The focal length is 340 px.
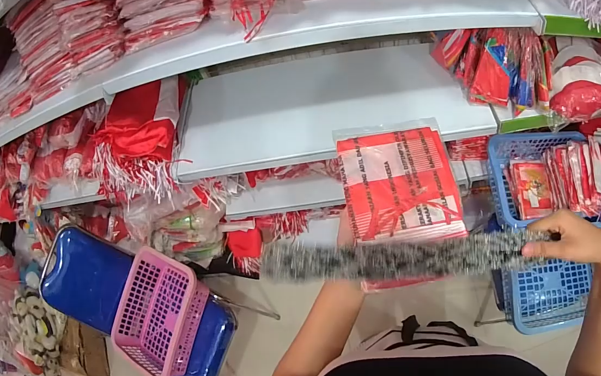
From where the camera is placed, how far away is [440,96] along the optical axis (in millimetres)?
829

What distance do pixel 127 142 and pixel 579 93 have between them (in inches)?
46.92

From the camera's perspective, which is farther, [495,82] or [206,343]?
[206,343]

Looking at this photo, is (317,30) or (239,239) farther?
(239,239)

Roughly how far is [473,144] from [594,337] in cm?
82.7

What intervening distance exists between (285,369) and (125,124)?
73.0 cm

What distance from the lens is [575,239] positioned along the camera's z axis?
0.283m

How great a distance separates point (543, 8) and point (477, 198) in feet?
3.301

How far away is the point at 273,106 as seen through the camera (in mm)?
978

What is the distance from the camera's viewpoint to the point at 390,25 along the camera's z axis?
488 mm

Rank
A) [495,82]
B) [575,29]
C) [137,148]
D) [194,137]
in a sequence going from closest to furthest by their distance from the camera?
1. [575,29]
2. [495,82]
3. [137,148]
4. [194,137]

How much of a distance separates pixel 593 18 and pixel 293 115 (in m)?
0.810

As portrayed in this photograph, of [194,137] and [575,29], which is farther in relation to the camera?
[194,137]

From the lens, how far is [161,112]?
2.705 ft

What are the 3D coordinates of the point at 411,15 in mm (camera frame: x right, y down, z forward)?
(174, -288, 485)

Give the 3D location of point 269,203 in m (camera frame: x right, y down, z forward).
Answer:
(-0.114, 0.057, 1.220)

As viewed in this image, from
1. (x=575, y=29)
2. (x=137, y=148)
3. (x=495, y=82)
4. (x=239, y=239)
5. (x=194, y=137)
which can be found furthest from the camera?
(x=239, y=239)

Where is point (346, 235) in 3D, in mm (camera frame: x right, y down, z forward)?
(52, 56, 391)

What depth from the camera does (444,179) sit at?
0.390 meters

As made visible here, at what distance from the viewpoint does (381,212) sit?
38.9 centimetres

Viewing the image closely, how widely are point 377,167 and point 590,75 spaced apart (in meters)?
0.737

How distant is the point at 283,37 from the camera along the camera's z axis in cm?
52.3

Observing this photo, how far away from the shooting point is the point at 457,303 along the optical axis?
1262 millimetres
